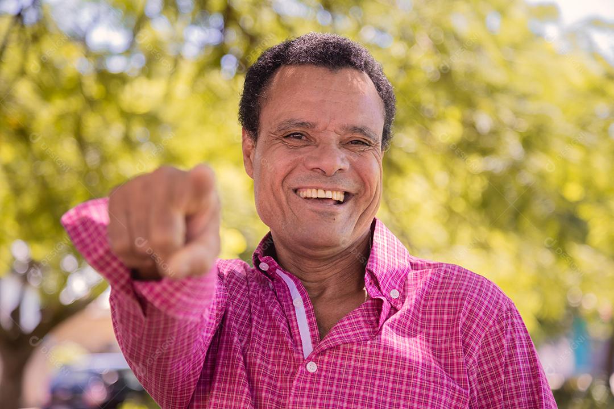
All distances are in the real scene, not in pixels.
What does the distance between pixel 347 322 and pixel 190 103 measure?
147 inches

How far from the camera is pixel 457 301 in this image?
5.67ft

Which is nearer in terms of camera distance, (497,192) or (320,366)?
(320,366)

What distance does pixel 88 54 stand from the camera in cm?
441

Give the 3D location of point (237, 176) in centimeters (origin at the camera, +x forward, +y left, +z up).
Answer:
(568, 58, 23)

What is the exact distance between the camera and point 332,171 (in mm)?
1781

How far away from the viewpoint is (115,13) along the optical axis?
4422 mm

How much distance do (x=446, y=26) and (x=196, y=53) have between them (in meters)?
1.62

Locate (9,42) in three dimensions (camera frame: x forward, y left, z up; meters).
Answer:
(4.34, 1.91, 1.04)

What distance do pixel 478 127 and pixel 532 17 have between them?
82cm

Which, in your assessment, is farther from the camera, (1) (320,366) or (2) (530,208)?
(2) (530,208)

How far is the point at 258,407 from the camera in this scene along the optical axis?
166 centimetres

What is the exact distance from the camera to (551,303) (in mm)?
5246

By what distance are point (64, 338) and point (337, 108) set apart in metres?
23.1

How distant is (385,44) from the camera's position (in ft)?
14.1

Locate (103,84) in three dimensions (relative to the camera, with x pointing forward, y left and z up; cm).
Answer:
(444, 134, 79)

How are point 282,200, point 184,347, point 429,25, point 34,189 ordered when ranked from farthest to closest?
point 34,189 → point 429,25 → point 282,200 → point 184,347

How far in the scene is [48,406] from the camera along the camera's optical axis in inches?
538

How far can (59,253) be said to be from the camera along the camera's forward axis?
6.51 metres

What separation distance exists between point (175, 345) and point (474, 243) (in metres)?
3.46

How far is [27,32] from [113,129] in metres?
0.97

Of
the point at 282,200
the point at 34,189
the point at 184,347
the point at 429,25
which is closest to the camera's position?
the point at 184,347

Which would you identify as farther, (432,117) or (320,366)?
(432,117)
